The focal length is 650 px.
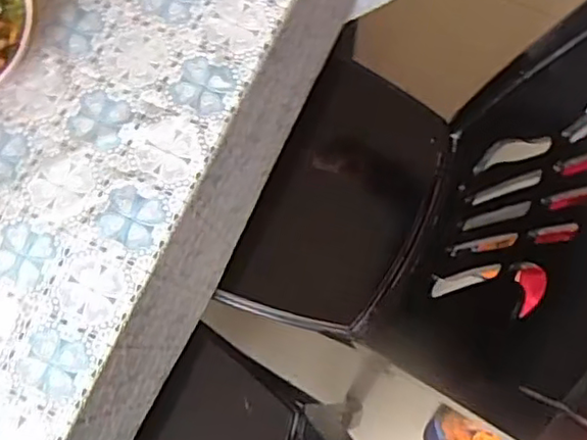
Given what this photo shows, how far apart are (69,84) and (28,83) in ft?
0.14

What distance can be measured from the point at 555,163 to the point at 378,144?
1.00 meters

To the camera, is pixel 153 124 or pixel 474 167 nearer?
pixel 153 124

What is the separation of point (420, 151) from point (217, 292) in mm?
858

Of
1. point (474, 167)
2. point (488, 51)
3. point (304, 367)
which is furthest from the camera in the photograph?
point (488, 51)

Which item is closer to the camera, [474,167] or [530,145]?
[530,145]

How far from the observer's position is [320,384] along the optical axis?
1340 millimetres

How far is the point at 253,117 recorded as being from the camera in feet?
2.32

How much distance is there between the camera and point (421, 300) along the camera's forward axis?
0.82 m

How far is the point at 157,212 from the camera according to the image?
2.065 ft

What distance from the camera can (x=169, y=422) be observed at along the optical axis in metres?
0.89

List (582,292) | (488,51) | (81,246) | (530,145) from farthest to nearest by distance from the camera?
(488,51) → (530,145) → (81,246) → (582,292)

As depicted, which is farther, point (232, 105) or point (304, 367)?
point (304, 367)

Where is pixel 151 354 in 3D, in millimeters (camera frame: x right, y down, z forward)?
(-161, 152, 745)

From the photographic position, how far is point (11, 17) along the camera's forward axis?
645 mm

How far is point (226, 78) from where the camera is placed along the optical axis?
0.65m

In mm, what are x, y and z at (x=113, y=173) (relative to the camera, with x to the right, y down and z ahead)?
(-177, -47, 639)

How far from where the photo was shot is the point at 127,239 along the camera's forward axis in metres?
0.63

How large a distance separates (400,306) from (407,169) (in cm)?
81.6

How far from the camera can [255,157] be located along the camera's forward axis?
31.43 inches

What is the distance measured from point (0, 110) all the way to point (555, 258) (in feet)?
1.79

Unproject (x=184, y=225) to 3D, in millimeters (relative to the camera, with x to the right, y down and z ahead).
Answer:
(-110, 4, 657)

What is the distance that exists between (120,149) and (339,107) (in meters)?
0.99
